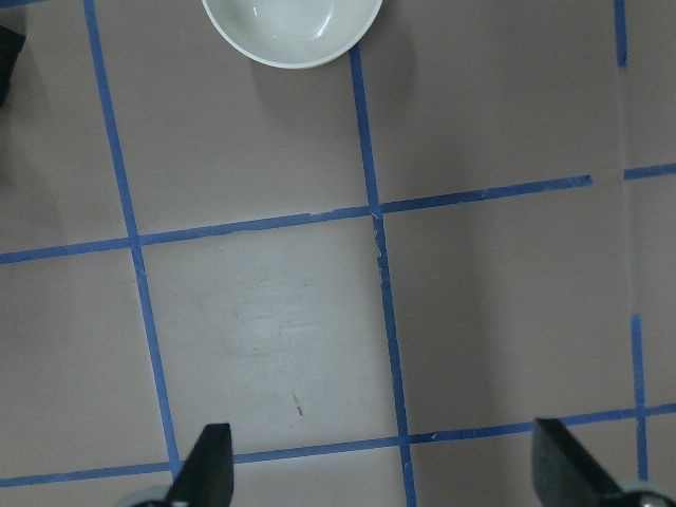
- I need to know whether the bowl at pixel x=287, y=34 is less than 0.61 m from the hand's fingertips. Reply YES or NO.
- YES
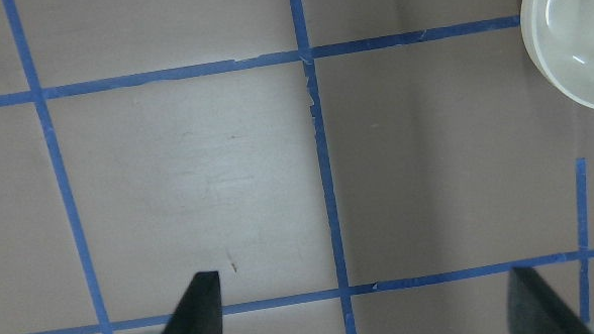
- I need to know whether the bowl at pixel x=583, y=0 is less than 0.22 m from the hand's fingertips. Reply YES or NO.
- NO
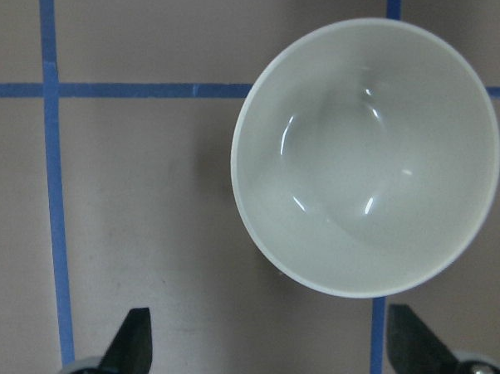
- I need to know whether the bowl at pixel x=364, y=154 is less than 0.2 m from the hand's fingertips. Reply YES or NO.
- YES
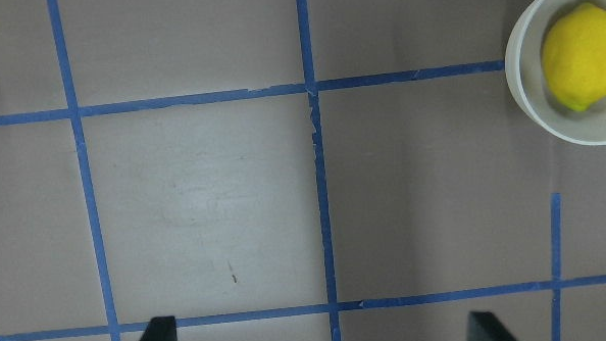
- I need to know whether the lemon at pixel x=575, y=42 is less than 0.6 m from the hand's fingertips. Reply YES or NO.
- YES
